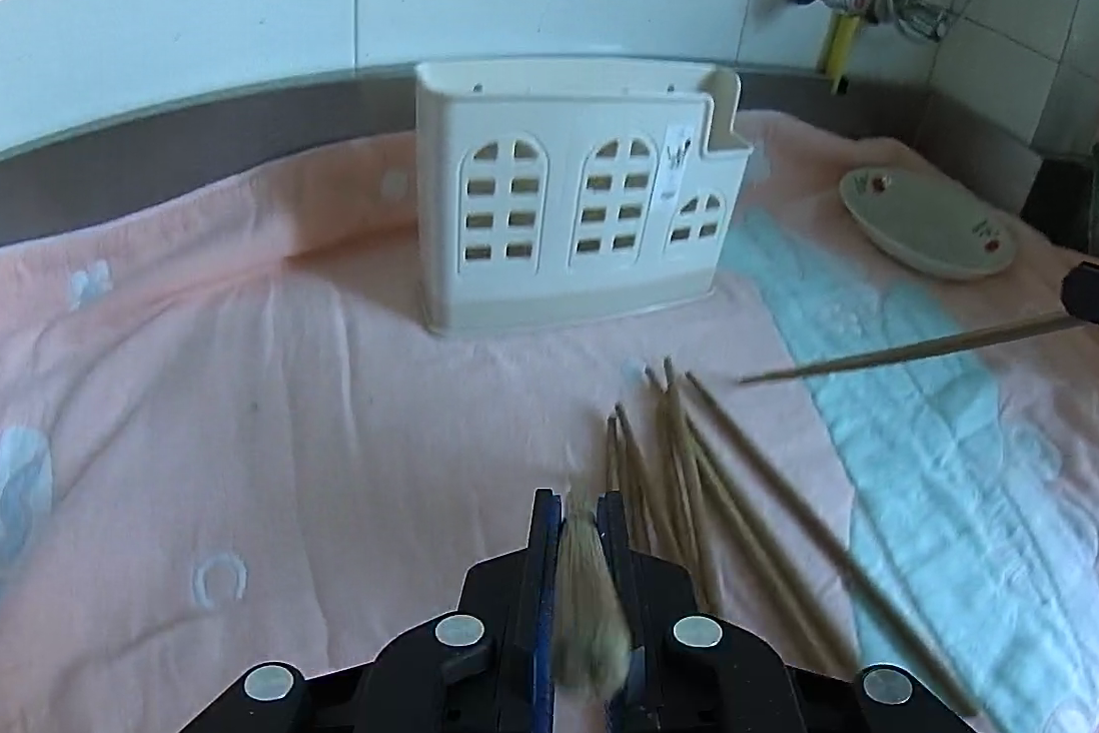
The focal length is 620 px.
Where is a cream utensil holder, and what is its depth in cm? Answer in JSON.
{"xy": [575, 206], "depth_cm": 31.7}
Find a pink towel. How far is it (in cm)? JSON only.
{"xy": [274, 407], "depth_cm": 28.6}
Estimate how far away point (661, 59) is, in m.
0.47
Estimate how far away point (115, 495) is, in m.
0.23
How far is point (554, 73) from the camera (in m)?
0.33
